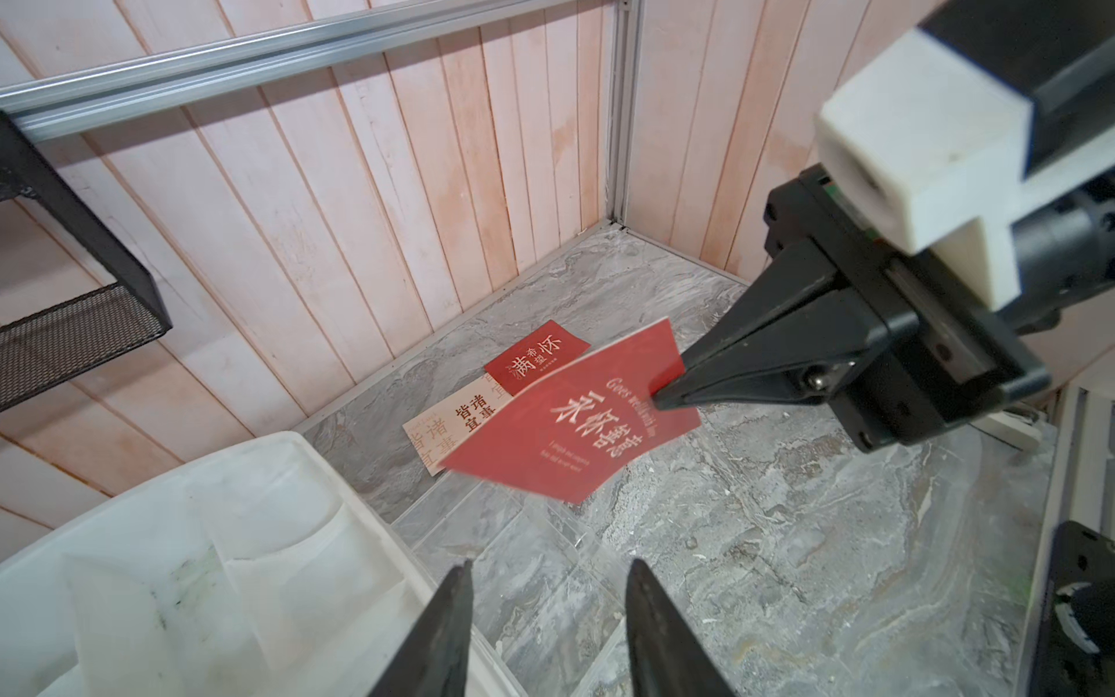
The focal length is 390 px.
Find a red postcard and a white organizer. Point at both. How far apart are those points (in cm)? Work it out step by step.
Red postcard: pixel (582, 422), depth ≈ 16.0 cm
White organizer: pixel (164, 584), depth ≈ 22.5 cm
Gap in the image plane ≈ 25.5 cm
Depth gap = 22.5 - 16.0 = 6.5 cm
Total distance = √(gap in the image plane² + depth gap²) = √(25.5² + 6.5²) = 26.3 cm
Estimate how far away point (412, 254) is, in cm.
57.5
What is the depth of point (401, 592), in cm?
19.8
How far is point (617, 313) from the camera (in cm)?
63.6
